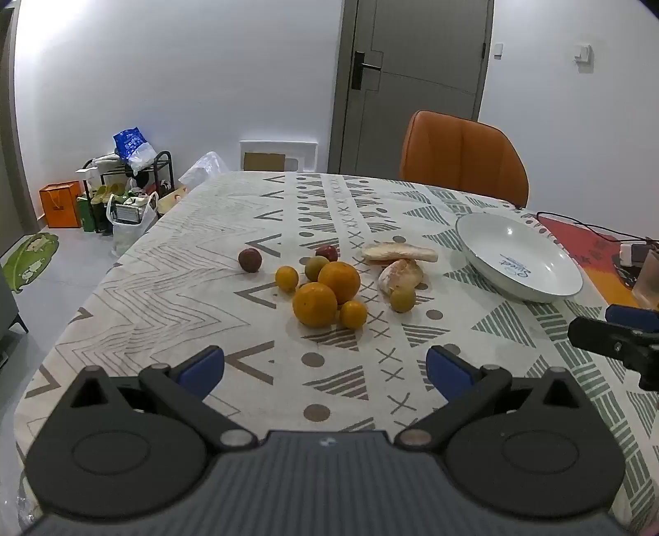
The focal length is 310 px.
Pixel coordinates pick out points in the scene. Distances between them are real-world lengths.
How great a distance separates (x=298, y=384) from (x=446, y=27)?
197.5cm

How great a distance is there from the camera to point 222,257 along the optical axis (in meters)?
0.340

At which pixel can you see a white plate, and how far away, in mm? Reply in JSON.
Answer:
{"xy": [517, 257], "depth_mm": 408}

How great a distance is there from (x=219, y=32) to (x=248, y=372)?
186.3 centimetres

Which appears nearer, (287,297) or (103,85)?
(287,297)

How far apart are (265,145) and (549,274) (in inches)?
64.78

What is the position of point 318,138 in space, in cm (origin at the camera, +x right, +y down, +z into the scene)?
(-5.0, -80.5, 167.5)

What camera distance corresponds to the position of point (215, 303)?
279 millimetres

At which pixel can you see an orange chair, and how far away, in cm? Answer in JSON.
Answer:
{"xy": [463, 158], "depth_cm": 85.4}

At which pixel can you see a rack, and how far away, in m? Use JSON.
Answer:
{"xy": [167, 168], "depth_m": 1.686}

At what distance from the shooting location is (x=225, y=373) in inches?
8.63

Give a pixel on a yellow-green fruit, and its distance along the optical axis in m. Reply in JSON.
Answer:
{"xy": [403, 300], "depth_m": 0.290}

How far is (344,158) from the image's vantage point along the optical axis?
1.746 meters

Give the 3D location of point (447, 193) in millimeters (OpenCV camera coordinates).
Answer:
(258, -177, 608)

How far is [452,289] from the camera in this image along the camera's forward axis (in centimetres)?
33.4

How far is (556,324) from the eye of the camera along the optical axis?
297 millimetres

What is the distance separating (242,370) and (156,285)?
5.87 inches

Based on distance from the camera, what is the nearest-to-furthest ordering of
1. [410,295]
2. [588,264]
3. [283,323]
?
[283,323], [410,295], [588,264]

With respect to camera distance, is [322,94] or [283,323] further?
[322,94]

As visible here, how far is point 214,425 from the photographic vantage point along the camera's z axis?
62 millimetres

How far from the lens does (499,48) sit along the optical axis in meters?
1.183
